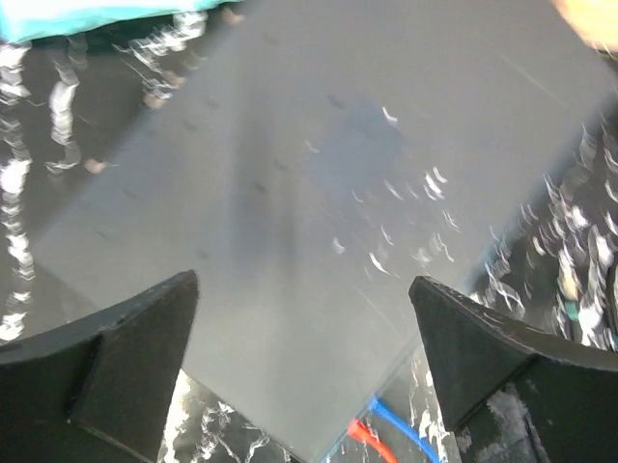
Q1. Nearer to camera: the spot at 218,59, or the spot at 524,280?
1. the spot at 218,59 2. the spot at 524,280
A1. 1

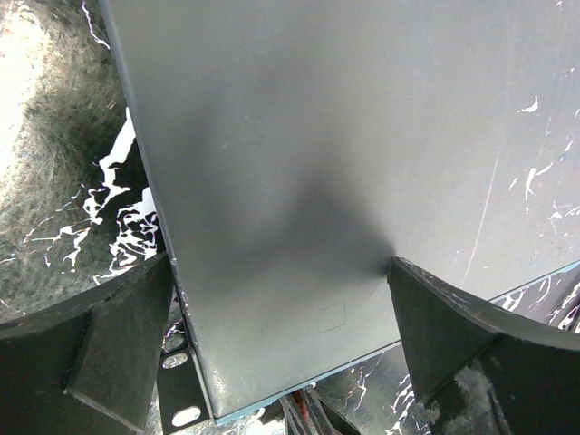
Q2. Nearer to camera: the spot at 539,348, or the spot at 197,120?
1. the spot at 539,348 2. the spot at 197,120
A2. 1

